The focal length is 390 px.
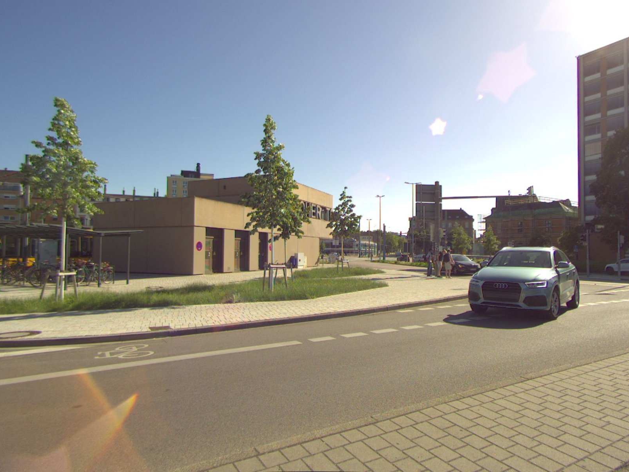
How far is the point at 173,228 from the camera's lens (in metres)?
23.7

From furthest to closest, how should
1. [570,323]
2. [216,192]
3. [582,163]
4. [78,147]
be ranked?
[582,163] → [216,192] → [78,147] → [570,323]

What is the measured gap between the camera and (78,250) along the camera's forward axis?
3011cm

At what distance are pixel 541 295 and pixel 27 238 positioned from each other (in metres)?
27.3

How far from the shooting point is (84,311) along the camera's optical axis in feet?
30.8

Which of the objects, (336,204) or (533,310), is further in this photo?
(336,204)

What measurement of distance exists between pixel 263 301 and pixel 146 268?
16672 millimetres

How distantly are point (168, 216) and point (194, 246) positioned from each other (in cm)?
271

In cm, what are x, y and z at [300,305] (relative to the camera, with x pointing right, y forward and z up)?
(-36, 995, -172)

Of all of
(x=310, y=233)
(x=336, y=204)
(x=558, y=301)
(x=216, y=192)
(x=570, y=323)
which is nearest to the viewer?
(x=570, y=323)

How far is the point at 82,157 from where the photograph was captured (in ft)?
36.7

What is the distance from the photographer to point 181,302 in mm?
11096

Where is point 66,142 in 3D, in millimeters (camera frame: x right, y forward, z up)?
(-7433, 11648, 2669)

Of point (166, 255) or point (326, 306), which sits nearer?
point (326, 306)

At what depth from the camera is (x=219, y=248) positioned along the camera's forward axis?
25929mm

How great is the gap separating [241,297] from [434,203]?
18.1 metres

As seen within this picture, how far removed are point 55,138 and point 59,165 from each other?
900mm

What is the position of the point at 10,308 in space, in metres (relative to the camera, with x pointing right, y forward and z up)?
(-7.80, 9.98, -1.80)

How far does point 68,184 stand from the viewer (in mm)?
11340

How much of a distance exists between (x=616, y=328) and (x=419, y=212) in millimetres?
19603

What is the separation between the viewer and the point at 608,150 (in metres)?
44.7

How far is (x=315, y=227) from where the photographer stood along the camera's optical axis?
39405mm

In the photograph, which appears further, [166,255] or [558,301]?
[166,255]
